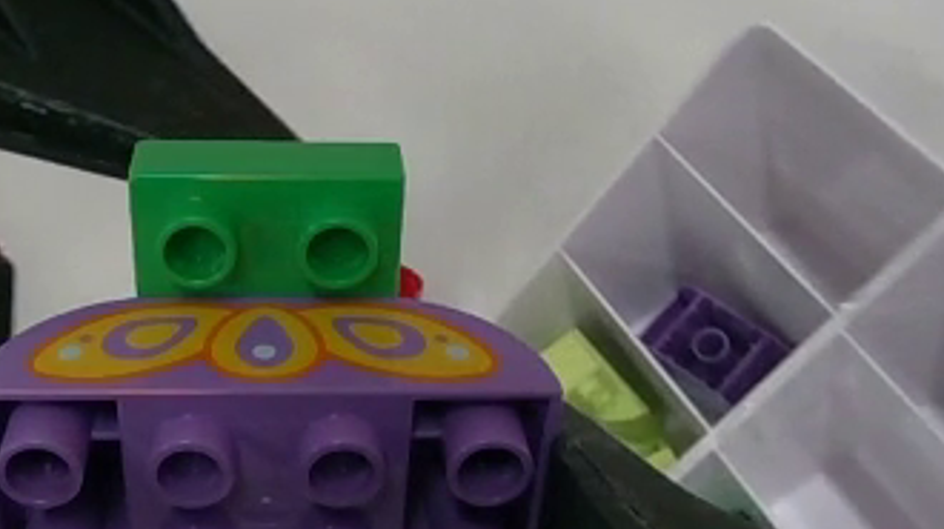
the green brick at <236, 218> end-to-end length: 3.1 cm.
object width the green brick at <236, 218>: 1.8 cm.
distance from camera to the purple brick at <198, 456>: 12.3 cm.
